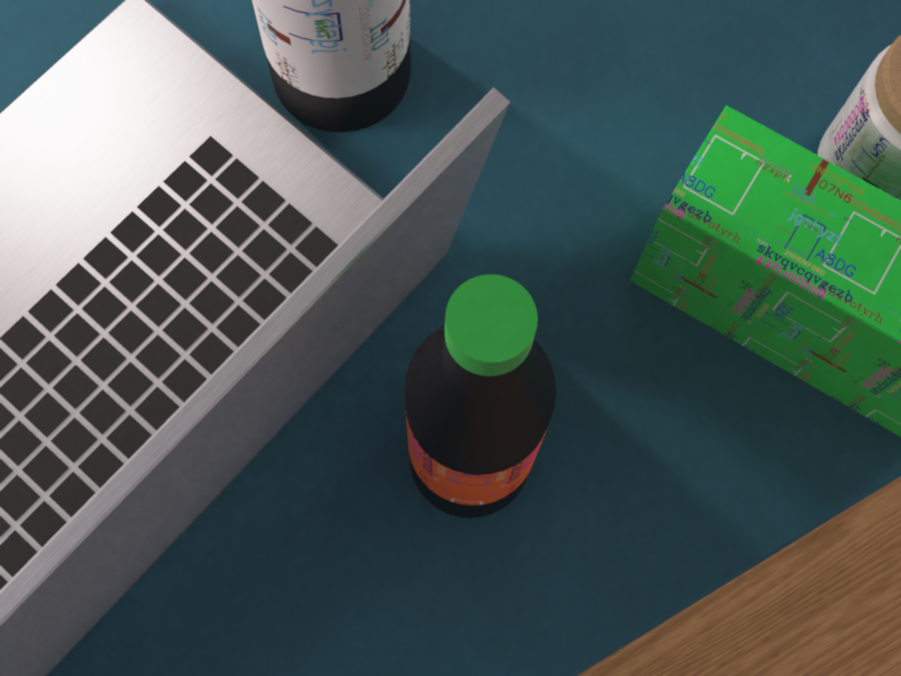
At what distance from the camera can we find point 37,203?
659 mm

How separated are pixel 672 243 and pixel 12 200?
336mm

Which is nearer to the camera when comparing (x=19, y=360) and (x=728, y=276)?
(x=728, y=276)

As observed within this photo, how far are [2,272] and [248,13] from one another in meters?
0.195

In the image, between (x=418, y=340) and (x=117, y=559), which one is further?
(x=418, y=340)

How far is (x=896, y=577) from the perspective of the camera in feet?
4.957

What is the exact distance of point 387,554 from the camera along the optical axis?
0.622 metres

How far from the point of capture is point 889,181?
626 millimetres

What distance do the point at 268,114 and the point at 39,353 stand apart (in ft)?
0.560

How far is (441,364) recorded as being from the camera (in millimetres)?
462

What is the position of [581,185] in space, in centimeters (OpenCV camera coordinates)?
(7.0, -8.1, 67.9)

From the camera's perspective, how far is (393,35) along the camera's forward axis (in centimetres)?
61.9

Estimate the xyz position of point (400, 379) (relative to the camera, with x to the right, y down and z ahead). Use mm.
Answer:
(-25, 21, 647)

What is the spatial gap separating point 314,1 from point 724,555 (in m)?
0.326

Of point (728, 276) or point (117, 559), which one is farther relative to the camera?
point (728, 276)

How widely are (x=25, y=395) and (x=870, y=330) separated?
1.312 ft

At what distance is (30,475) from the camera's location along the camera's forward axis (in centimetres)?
61.7

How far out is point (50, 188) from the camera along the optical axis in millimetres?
661

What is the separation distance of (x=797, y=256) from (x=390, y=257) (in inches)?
7.39

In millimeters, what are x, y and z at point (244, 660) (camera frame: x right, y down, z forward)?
(-98, 153, 606)

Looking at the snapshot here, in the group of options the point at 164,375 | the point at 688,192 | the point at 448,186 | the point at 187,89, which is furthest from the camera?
the point at 187,89

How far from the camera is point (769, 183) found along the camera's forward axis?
0.574 metres

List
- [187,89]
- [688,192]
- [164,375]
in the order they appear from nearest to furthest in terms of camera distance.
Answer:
[688,192] → [164,375] → [187,89]
